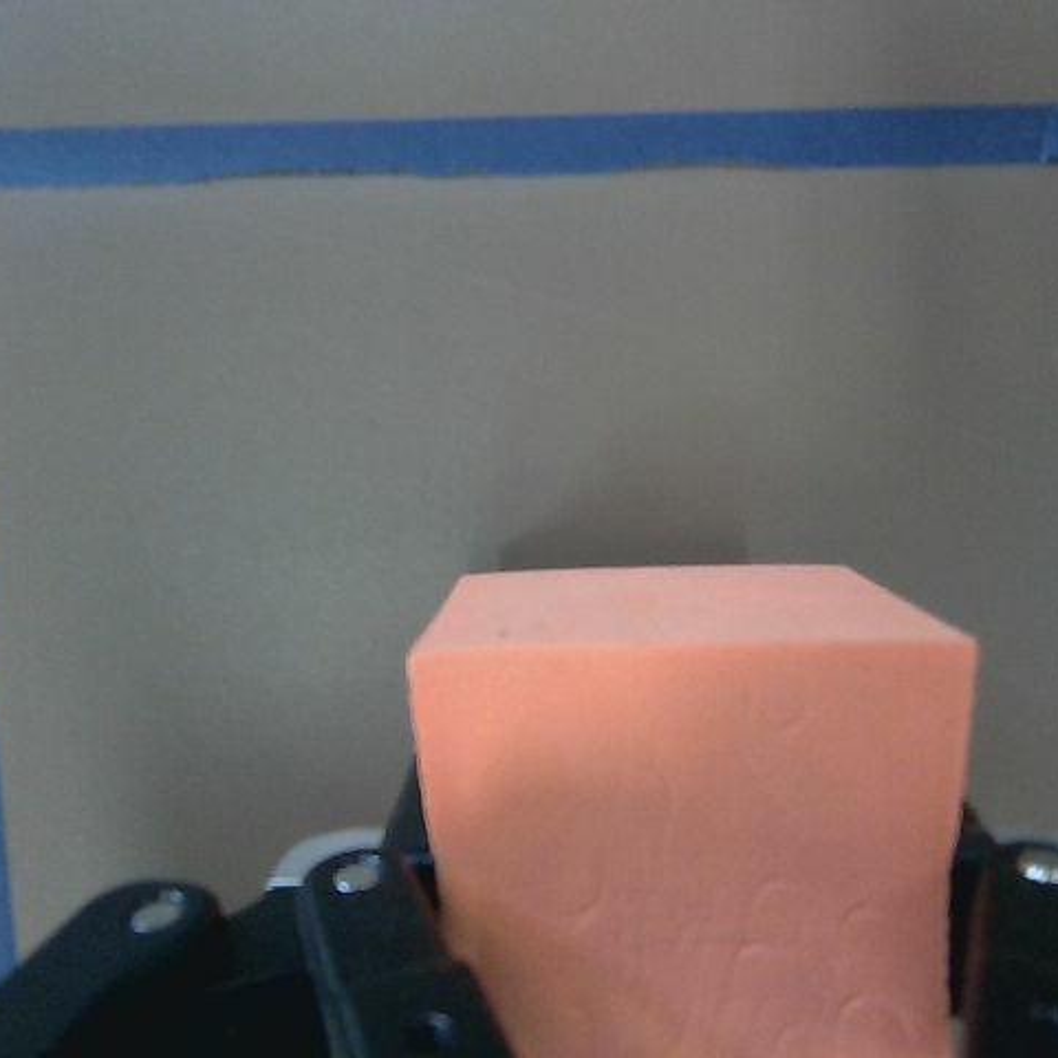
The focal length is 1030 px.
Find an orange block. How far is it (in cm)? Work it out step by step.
Location: (691, 770)
Opposite edges: (426, 812), (957, 812)
Span in pixels = 957 − 426 = 531 px
True span ≈ 5.8 cm
Depth = focal length × true span / span in pixels = 1030 × 5.8 / 531 = 11.3 cm
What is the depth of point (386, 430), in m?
0.180
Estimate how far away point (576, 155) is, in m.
0.175
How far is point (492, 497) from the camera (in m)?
0.181
